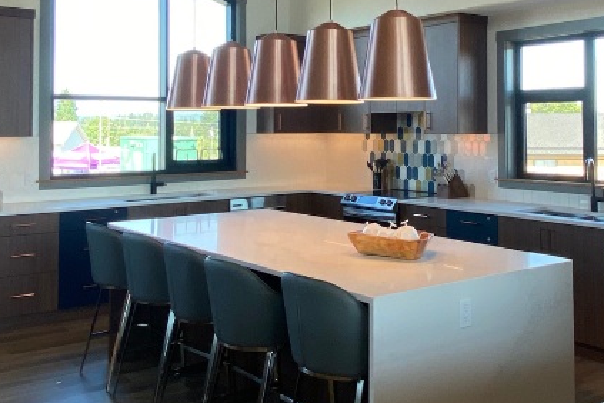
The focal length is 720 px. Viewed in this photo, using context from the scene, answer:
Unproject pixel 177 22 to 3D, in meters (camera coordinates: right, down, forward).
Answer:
(-1.12, -1.66, 6.75)

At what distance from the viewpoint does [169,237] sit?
3.87 metres

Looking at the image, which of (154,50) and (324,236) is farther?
(154,50)

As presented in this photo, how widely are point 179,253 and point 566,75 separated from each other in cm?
331

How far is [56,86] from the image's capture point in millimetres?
6131

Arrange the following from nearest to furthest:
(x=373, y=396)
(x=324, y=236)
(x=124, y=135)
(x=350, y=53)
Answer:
(x=373, y=396) → (x=350, y=53) → (x=324, y=236) → (x=124, y=135)

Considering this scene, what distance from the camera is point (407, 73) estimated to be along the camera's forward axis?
2.96 metres

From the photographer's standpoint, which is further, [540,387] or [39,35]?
[39,35]

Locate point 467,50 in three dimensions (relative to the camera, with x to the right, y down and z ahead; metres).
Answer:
(1.31, -1.19, 5.53)

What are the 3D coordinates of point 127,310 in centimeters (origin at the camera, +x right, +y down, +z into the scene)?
(-95, 60, 422)

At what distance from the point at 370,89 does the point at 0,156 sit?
12.7 ft

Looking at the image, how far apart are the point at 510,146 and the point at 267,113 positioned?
8.04 feet

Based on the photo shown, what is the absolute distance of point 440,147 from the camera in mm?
6218

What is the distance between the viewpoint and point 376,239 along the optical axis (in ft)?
10.7

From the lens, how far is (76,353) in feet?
16.1

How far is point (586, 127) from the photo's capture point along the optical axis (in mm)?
5084

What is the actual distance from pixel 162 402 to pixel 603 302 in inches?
104

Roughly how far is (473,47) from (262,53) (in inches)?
101

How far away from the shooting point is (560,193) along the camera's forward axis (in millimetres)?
5240

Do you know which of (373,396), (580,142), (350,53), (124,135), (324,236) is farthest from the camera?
(124,135)

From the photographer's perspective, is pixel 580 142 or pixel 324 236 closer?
pixel 324 236

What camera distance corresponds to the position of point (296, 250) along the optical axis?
11.4 feet

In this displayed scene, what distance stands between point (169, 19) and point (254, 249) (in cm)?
384
